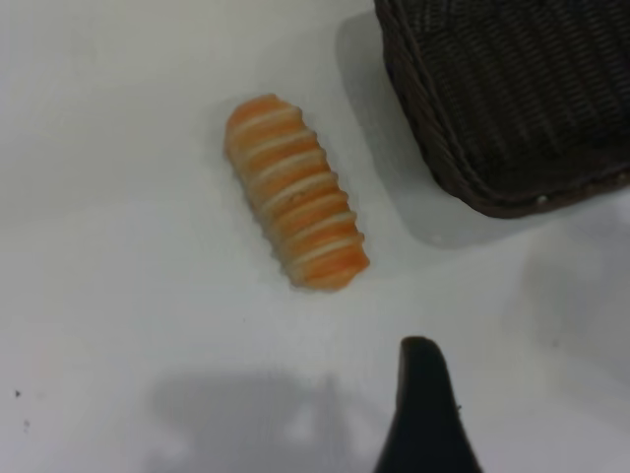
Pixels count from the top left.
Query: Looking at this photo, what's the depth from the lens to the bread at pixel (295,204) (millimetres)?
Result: 408 millimetres
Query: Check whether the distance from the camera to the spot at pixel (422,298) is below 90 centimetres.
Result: yes
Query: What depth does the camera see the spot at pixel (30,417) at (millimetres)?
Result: 398 millimetres
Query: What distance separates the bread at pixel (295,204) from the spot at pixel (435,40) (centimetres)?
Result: 19.3 centimetres
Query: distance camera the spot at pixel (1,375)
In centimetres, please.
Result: 40.2 centimetres
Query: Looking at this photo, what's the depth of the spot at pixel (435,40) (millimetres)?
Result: 490 millimetres
